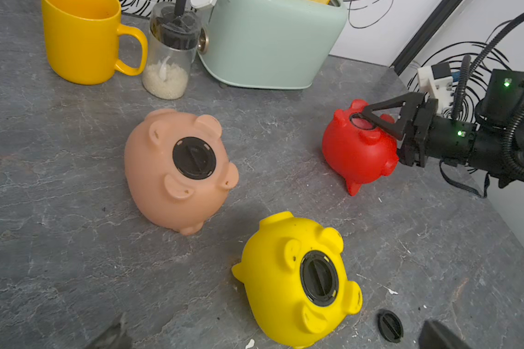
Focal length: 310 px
forward distance from the fingertips along the tool axis to the yellow piggy bank at (x=302, y=295)	0.127 m.
lens-to-pink piggy bank at (x=182, y=175) distance	0.288 m.
the yellow piggy bank at (x=302, y=295) left or right of hand	Right.
